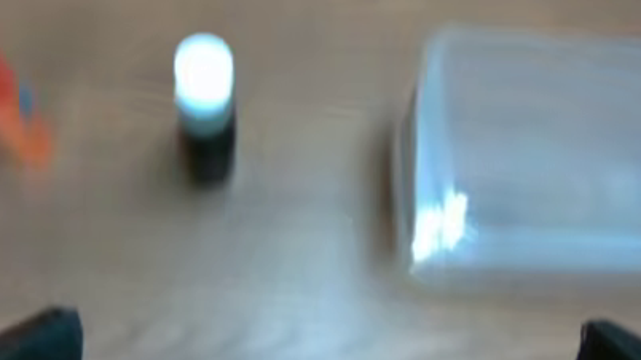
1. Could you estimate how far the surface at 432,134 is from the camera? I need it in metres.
0.325 metres.
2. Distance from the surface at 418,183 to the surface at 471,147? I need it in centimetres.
7.8 centimetres.
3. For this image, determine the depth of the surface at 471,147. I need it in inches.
14.7 inches.
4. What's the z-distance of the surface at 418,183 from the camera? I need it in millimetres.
319 millimetres.
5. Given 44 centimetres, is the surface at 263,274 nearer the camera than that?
Yes.
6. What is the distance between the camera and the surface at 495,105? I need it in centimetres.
36.1 centimetres.
